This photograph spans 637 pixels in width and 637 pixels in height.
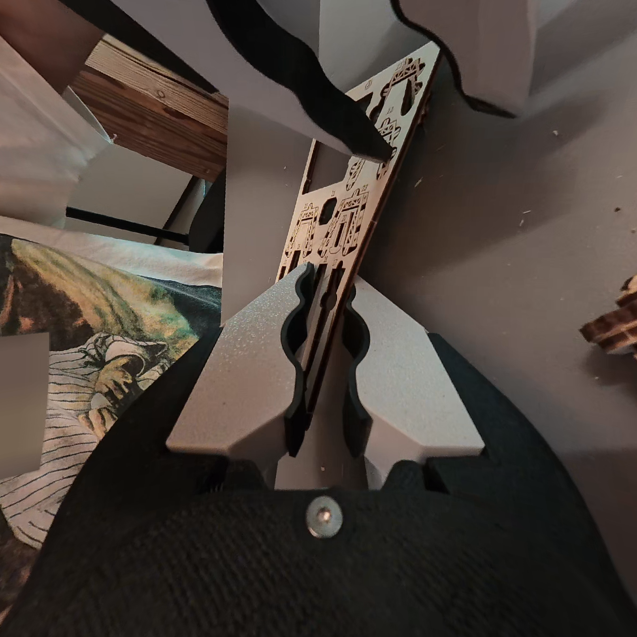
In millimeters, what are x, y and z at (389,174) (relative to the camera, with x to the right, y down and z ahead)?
(27, -56, 117)

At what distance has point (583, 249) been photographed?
3.22 inches

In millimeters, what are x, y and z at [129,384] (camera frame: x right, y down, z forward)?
(-160, 54, 280)

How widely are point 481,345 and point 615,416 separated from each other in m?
0.034

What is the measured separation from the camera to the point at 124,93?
2.117 feet

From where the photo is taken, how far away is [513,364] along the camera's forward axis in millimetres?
93

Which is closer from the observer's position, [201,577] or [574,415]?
[201,577]

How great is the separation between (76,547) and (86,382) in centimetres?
26.0

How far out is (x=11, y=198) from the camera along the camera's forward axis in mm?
277

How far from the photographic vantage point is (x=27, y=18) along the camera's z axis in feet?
0.559

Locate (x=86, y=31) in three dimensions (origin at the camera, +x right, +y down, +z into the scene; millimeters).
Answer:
(-152, -190, 197)

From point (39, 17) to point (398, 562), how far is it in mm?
297

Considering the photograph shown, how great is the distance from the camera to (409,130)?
11.6cm

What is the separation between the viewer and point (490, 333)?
0.099m

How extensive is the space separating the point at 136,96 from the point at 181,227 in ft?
9.470

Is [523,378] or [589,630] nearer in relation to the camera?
[589,630]

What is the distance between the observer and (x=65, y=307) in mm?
275

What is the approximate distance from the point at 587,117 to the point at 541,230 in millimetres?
33

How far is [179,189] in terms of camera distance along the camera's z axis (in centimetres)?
320.5

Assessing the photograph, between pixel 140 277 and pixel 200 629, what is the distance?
32.7 cm
